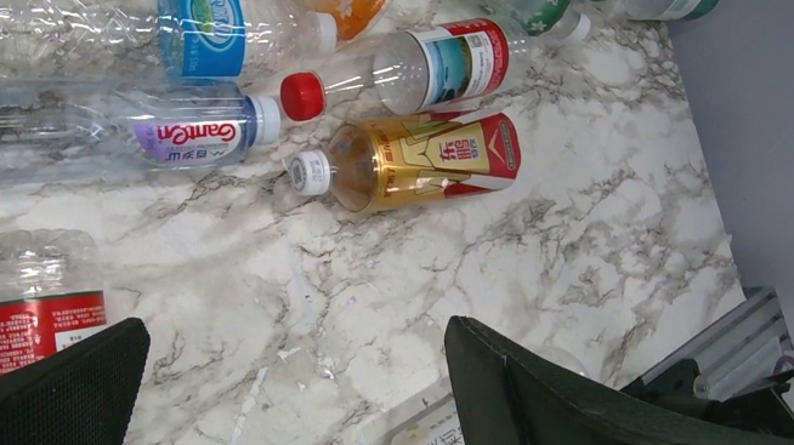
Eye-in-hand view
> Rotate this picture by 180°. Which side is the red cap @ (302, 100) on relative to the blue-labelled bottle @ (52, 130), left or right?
left
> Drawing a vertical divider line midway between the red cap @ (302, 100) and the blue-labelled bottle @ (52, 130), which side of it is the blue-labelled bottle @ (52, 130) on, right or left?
left
